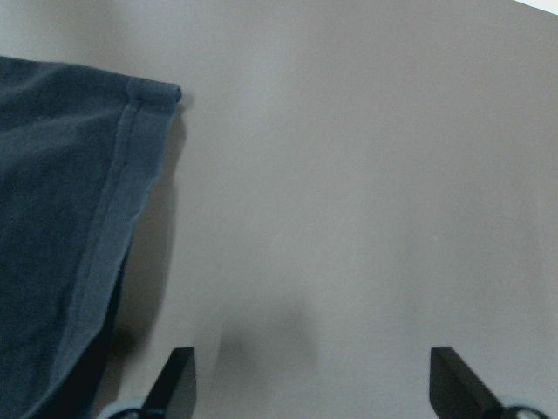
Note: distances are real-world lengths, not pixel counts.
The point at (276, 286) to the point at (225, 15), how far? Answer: 16.4 centimeters.
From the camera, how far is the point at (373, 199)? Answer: 22.0 centimeters.
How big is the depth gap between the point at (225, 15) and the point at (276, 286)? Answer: 5.0 centimeters.
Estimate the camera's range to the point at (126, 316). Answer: 17.0 centimeters.
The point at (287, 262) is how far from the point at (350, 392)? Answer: 6.4 centimeters.
